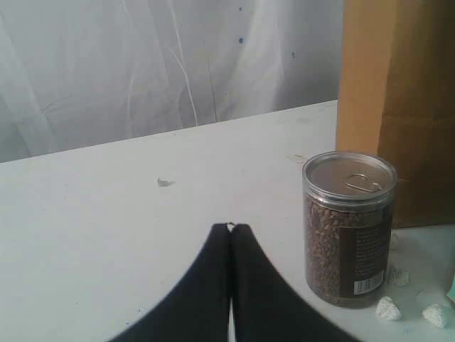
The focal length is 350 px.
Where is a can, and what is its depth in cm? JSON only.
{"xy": [350, 187], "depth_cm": 26.9}
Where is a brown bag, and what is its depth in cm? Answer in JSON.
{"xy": [397, 94], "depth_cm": 30.0}
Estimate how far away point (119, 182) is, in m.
0.56
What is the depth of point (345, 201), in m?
0.26
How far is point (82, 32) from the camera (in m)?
0.71
